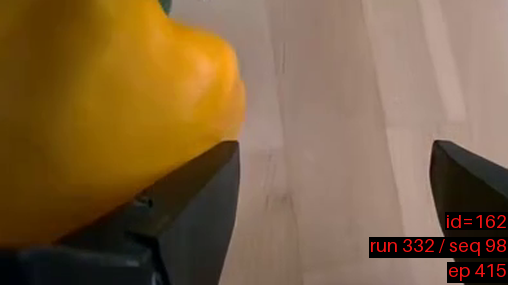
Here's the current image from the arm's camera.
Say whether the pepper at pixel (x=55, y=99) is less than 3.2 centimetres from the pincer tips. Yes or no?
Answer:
no
